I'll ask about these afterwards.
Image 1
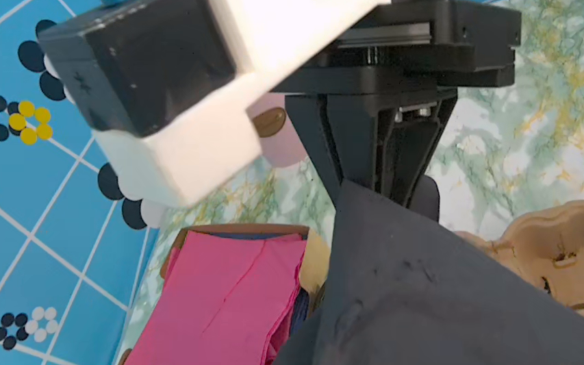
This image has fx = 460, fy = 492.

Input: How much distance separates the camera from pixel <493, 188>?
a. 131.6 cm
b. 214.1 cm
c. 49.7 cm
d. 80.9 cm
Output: c
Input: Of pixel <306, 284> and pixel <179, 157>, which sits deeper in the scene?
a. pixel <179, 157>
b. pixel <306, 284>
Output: b
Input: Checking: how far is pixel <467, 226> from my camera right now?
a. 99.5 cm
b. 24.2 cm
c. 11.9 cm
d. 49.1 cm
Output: d
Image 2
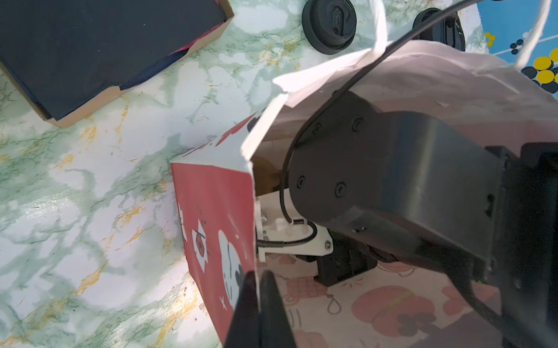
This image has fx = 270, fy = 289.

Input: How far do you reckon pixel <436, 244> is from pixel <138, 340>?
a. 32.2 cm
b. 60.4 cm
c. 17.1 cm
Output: a
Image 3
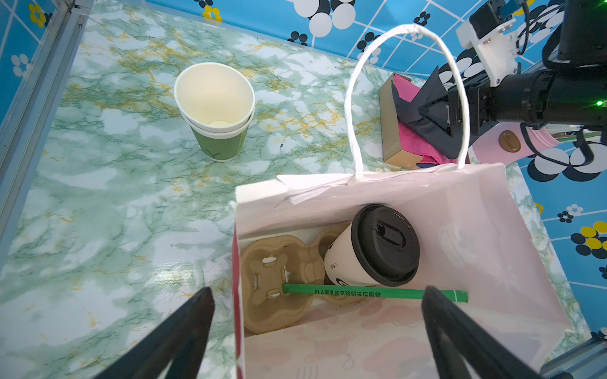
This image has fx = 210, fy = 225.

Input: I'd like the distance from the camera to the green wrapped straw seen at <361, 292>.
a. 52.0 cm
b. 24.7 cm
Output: b
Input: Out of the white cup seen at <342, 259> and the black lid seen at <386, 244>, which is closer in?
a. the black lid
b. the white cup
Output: a
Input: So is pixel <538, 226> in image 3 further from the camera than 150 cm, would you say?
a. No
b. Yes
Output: a
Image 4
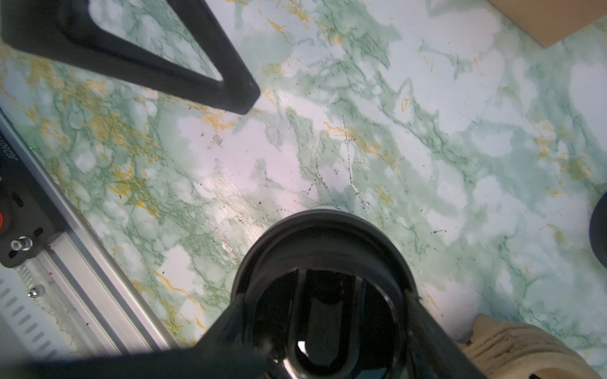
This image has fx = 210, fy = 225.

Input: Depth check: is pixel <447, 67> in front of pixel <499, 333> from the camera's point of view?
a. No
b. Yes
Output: a
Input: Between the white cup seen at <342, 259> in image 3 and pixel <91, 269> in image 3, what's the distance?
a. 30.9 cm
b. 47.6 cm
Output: a
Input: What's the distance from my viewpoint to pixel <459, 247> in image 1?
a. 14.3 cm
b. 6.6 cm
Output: a
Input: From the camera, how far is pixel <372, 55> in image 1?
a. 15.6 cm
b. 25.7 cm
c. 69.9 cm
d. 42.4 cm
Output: a
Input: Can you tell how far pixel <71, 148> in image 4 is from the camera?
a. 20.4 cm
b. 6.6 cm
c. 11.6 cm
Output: a
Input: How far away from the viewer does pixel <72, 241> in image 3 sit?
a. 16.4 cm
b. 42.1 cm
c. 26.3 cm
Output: c
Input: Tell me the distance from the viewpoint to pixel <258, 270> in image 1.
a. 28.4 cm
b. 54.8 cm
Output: b
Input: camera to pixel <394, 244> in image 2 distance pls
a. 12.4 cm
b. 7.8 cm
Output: a
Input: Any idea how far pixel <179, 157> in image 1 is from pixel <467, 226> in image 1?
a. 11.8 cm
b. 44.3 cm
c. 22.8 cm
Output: b
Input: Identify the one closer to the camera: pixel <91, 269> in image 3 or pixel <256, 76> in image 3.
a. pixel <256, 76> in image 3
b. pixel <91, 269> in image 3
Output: b
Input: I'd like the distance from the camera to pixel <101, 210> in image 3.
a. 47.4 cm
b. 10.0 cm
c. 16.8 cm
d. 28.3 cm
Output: d
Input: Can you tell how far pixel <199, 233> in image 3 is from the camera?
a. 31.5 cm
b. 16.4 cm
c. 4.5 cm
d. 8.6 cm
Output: a
